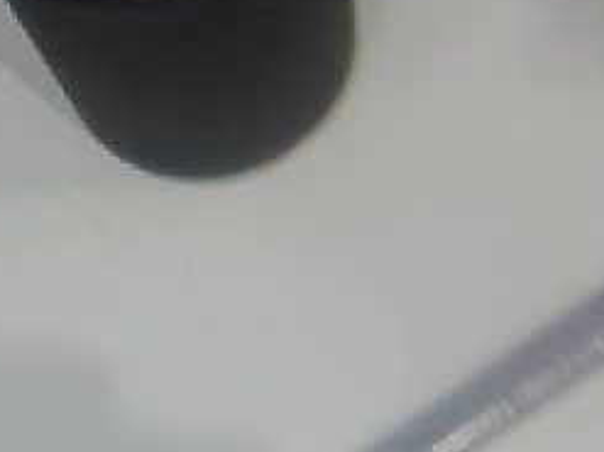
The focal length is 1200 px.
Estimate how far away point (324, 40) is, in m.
0.277
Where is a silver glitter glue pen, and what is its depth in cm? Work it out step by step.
Position in the image: (541, 372)
Opposite edges: (513, 348), (549, 403)
Span in pixels = √((549 − 513)² + (403 − 348)²) = 66 px
Real span ≈ 1.7 cm
Depth = focal length × real span / span in pixels = 1200 × 1.7 / 66 = 30.9 cm
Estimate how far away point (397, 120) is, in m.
0.317
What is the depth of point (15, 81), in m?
0.329
